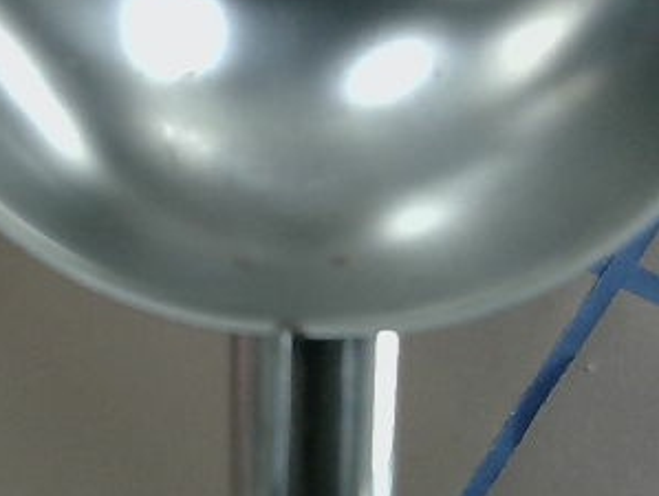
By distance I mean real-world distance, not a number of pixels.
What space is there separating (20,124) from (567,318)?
0.961 feet

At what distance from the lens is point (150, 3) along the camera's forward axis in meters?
0.13

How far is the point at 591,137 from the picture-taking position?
0.431 ft

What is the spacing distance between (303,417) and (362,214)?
29 millimetres

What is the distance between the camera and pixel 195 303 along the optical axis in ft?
0.36

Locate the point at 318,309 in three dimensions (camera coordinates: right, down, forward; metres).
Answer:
(-0.001, 0.007, 0.111)

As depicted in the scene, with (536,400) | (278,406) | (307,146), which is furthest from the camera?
(536,400)

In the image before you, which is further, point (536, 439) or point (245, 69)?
point (536, 439)

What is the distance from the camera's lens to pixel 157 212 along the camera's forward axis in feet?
0.40

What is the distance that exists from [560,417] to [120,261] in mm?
313

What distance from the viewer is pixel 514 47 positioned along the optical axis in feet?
0.45

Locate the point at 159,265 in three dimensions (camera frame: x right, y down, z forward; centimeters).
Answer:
(-1.9, 0.2, 11.4)

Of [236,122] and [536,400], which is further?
[536,400]

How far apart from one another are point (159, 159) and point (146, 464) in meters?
0.24

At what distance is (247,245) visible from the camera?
12.2cm

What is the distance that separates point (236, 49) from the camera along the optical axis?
0.434ft

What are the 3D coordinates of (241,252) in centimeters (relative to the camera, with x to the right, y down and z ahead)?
(-1.0, 0.1, 12.1)

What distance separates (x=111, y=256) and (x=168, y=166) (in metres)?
0.02

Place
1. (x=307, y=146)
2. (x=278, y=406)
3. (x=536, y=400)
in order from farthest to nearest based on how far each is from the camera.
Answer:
(x=536, y=400) → (x=307, y=146) → (x=278, y=406)

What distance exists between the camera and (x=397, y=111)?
0.13 m

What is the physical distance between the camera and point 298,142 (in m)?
0.13

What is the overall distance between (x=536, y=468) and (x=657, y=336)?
67 millimetres
